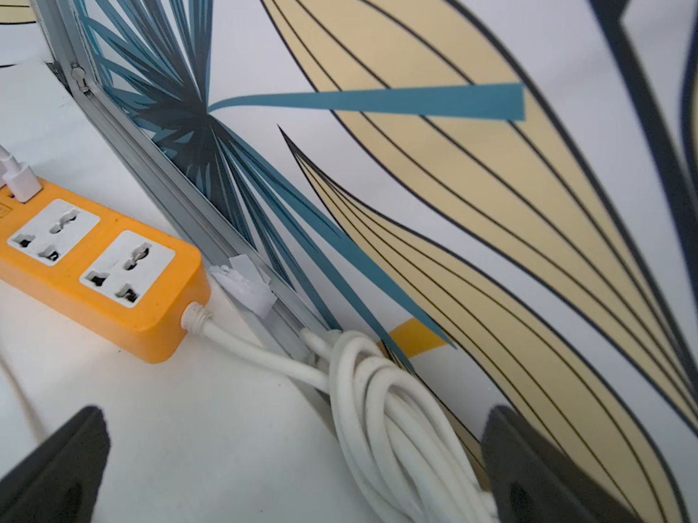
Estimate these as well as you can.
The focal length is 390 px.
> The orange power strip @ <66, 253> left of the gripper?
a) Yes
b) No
a
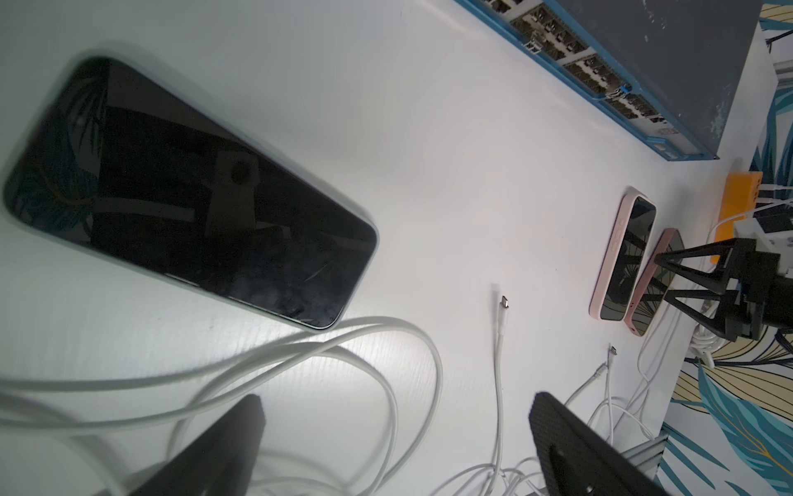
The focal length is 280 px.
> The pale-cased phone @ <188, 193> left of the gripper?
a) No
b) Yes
b
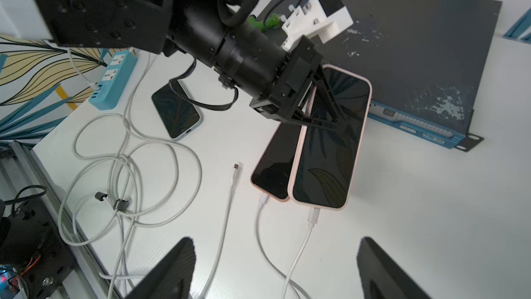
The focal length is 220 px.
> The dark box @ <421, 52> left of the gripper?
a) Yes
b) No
b
